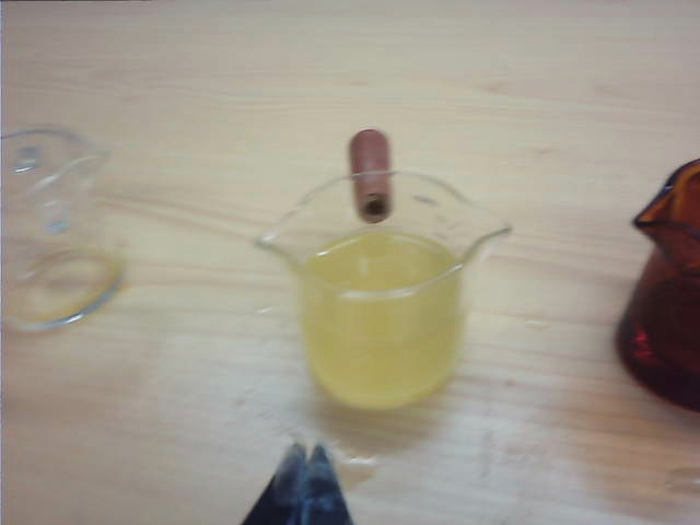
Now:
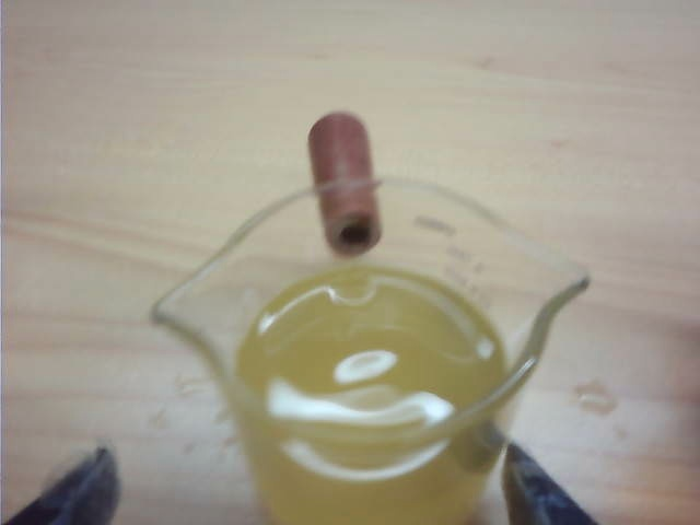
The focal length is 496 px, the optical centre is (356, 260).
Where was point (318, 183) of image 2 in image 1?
[353, 173]
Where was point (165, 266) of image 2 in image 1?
[244, 234]
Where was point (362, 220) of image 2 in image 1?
[380, 197]
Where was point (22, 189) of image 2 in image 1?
[141, 182]
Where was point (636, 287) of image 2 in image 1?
[581, 253]
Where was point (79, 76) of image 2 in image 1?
[173, 99]
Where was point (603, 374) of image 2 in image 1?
[544, 307]
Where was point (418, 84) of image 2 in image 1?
[436, 105]
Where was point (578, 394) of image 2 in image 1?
[524, 319]
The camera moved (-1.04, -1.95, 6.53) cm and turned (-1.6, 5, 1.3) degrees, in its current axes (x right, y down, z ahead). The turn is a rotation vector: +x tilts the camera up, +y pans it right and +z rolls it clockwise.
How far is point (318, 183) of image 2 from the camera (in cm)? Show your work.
Match in image 1: (353, 173)
Lens distortion: small
Without the rotation = (353, 173) rotated by (1.6, -5, -1.3) degrees = (307, 159)
Disparity in y = 159 - 183 = -24 px
Pixels from centre = 159 - 260 = -101 px
Depth = (focal length * move down - pixels from centre * move ahead) / disparity = (496 * (-1.95) - (-101) * 6.53) / (-24) = (-967.2 - (-659.53)) / (-24) = -307.67 / (-24) = 12.8 cm
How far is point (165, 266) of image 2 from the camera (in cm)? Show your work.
Match in image 1: (244, 234)
Lens distortion: small
Without the rotation = (244, 234) rotated by (1.6, -5, -1.3) degrees = (196, 222)
Disparity in y = 222 - 266 = -44 px
Pixels from centre = 222 - 260 = -38 px
Depth = (focal length * move down - pixels from centre * move ahead) / disparity = (496 * (-1.95) - (-38) * 6.53) / (-44) = (-967.2 - (-248.14)) / (-44) = -719.06 / (-44) = 16.3 cm
